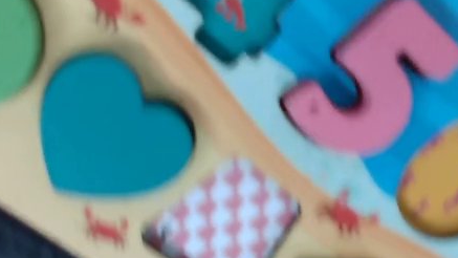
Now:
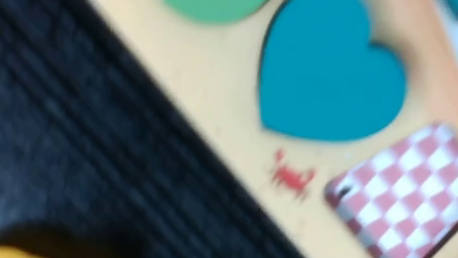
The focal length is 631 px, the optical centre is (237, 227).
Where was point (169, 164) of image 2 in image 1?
out of view
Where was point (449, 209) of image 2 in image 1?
[268, 227]
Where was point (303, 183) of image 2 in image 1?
[119, 232]
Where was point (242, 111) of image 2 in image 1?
[39, 178]
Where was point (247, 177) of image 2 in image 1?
[62, 238]
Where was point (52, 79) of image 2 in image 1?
out of view
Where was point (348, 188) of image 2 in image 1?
[166, 227]
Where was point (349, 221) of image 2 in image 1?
out of view
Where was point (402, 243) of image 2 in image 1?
out of view
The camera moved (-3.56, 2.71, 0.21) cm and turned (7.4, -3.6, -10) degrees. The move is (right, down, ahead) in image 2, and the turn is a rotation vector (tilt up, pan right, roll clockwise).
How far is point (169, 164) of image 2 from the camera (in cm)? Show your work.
Same point in image 1: out of view, so can't triangulate
Estimated depth ≈ 15.3 cm
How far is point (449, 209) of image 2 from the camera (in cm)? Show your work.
Same point in image 1: (268, 227)
Lens distortion: small
Without the rotation = (268, 227) rotated by (-7.4, 3.6, 10) degrees = (301, 318)
Disparity in x = 301 − 449 = -148 px
Pixels from centre = 301 − 237 = 64 px
Depth = (focal length × move right − pixels from centre × move ahead) / disparity = (631 × (-3.56) − 64 × 0.21) / (-148) = (-2246.36 − 13.44) / (-148) = -2259.8 / (-148) = 15.3 cm
